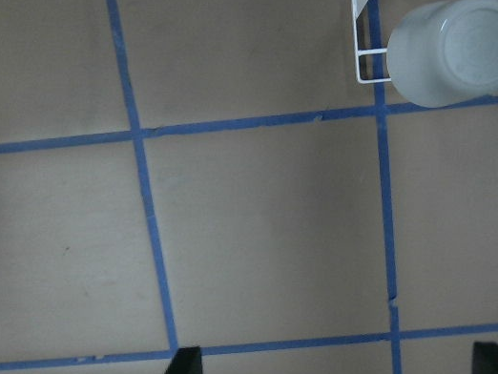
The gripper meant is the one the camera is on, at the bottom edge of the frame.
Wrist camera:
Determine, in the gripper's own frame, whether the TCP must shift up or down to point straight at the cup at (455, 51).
up
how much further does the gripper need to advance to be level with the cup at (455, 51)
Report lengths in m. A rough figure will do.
0.11 m
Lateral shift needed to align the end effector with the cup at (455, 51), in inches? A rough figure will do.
right: 3 in
